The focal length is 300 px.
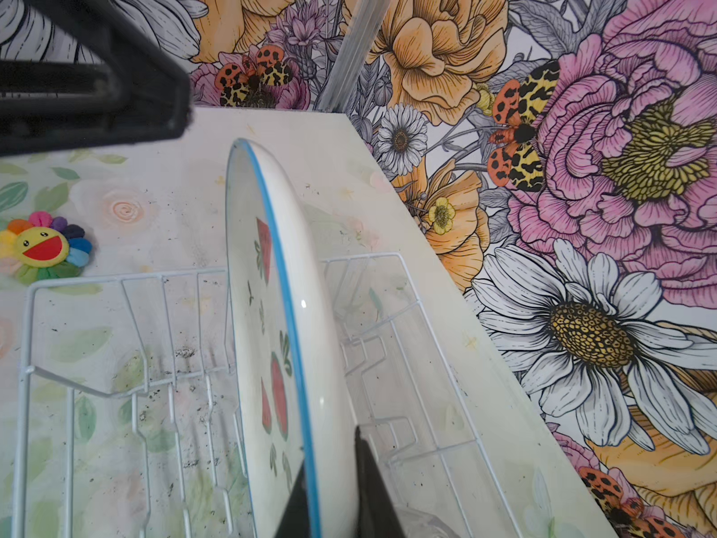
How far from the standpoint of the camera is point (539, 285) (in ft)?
1.627

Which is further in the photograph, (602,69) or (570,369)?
(570,369)

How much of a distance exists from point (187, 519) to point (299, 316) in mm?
295

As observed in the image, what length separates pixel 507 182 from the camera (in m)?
0.500

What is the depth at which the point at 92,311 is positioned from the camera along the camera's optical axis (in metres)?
0.286

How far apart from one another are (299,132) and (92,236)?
1.260ft

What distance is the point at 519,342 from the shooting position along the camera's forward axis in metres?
0.537

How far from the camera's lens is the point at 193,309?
0.334 m

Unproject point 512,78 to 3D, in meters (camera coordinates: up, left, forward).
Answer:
(0.258, -0.221, 0.468)

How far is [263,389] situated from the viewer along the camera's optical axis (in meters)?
0.203

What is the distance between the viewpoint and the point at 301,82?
25.55 inches

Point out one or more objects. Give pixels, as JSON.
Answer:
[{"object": "rack", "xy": [126, 278]}]

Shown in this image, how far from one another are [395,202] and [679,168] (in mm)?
380

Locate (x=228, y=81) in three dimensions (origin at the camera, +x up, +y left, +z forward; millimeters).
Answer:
(323, 243, 556)

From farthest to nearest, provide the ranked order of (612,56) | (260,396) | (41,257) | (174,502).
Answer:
(612,56)
(41,257)
(174,502)
(260,396)

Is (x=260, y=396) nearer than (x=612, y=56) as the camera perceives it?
Yes

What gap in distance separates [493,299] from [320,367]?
1.815 ft

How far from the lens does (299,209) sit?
0.080m
